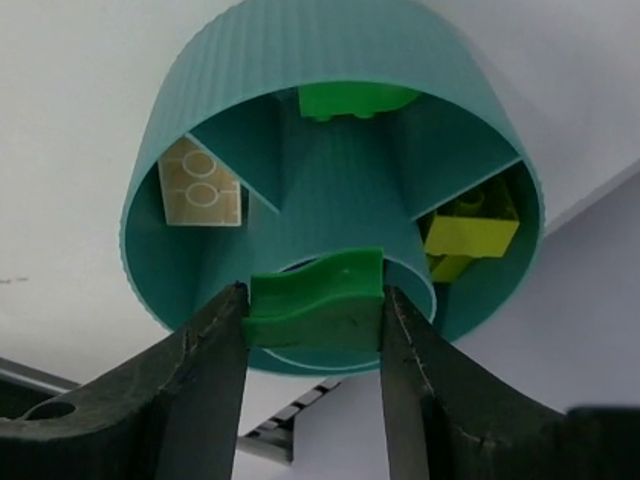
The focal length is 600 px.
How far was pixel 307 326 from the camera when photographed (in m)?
0.14

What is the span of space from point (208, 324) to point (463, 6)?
0.634 ft

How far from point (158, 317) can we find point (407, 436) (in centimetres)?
16.4

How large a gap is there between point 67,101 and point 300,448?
0.35m

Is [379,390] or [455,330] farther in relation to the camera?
[379,390]

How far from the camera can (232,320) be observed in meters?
0.12

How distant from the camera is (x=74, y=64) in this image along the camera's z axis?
0.26 meters

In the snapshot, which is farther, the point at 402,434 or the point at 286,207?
the point at 286,207

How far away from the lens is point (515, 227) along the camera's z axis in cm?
21.1

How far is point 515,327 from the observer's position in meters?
0.38

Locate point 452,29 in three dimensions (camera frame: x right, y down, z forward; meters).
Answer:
(0.057, -0.090, 0.254)

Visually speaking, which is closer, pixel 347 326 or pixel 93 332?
pixel 347 326

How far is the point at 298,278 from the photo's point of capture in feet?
0.47

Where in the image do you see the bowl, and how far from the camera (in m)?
(294, 31), 0.187 m

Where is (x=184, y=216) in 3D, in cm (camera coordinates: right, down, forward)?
(-5.7, -1.0, 25.5)

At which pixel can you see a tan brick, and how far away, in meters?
(202, 184), 0.245 meters

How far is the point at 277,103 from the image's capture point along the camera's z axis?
0.24 metres

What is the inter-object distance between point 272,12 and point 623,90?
18.1 centimetres

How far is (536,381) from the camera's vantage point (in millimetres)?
354
